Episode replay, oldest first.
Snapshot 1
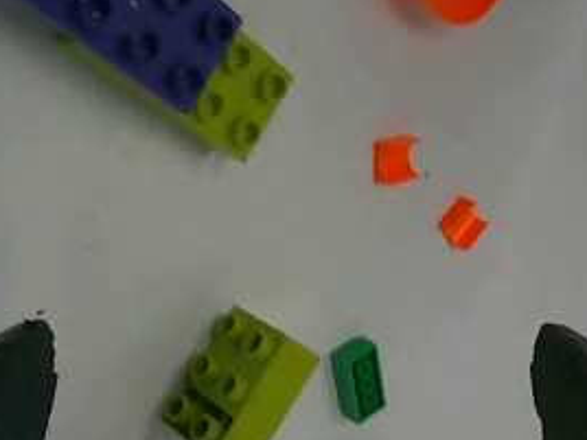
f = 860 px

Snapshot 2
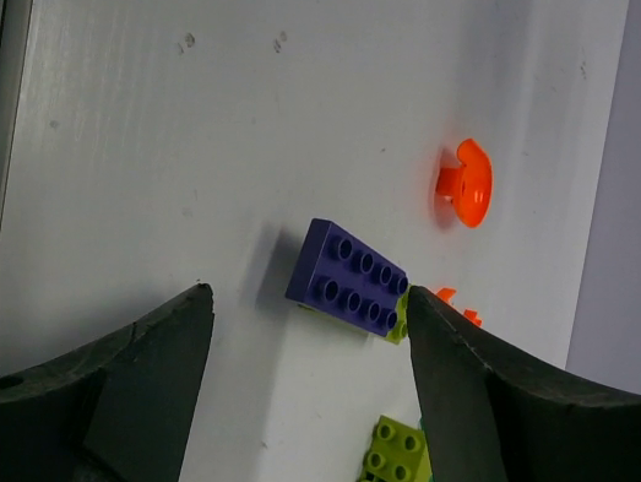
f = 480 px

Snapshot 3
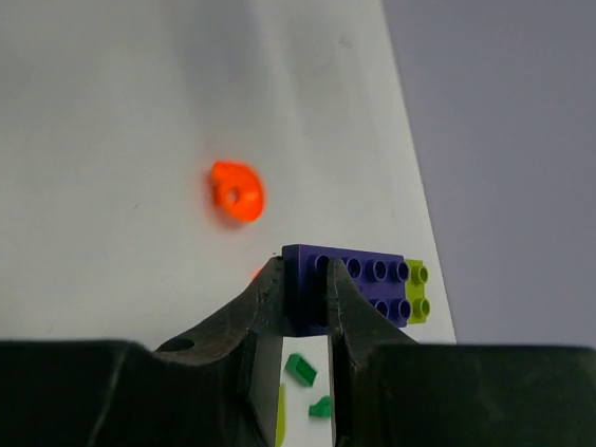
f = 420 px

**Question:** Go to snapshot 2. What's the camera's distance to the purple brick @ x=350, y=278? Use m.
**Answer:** 0.19 m

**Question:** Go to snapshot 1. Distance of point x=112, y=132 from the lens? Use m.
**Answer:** 0.25 m

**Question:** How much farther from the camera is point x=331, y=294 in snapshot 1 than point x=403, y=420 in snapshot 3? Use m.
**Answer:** 0.29 m

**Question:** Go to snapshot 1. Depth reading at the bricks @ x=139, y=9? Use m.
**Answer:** 0.21 m

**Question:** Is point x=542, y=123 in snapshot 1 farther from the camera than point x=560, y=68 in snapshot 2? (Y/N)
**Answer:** N

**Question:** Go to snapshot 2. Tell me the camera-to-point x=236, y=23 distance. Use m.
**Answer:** 0.16 m

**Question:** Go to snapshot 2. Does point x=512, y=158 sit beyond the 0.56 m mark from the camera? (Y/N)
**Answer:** N

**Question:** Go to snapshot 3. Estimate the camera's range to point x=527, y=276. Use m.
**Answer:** 0.64 m

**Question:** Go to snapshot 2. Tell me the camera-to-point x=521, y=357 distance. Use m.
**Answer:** 0.09 m

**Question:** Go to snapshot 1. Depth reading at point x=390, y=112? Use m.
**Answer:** 0.32 m

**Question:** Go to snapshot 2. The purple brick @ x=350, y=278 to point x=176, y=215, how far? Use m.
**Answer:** 0.07 m

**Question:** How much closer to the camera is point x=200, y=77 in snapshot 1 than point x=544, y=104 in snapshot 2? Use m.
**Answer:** 0.20 m

